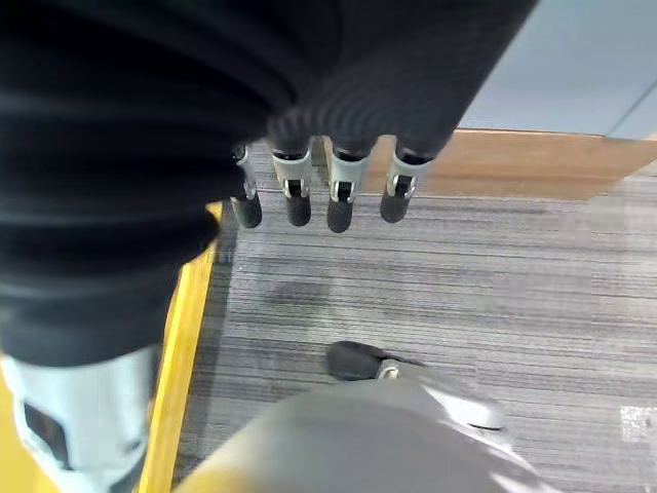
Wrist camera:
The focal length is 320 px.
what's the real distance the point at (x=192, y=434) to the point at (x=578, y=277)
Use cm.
Roughly 70.9 centimeters.
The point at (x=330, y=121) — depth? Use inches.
Looks like 3.5 inches.
